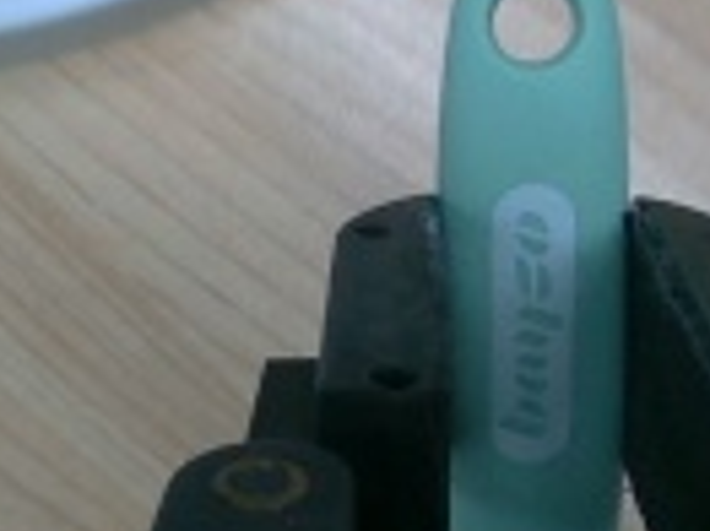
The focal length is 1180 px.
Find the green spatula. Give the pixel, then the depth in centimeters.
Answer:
(523,387), 10.3 centimeters

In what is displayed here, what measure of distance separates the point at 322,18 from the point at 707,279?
0.087 m

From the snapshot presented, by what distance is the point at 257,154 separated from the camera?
0.162 m

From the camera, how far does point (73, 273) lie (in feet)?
0.532

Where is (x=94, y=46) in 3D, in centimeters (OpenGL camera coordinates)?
(-3.6, 3.0, -16.5)

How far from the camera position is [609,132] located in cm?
9.8

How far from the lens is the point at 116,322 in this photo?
161mm

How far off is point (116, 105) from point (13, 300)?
3.0 centimetres

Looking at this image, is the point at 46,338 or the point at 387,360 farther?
the point at 46,338

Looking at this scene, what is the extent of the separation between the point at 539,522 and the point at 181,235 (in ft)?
0.239

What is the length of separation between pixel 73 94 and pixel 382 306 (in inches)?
3.58

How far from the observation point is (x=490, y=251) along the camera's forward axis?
0.101 metres

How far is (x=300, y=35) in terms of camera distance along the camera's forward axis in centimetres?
16.2

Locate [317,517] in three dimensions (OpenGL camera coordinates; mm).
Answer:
(-2, -15, -69)

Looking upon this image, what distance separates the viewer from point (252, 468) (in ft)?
0.243

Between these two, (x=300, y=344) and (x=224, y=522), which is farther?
(x=300, y=344)

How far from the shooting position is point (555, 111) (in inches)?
3.78
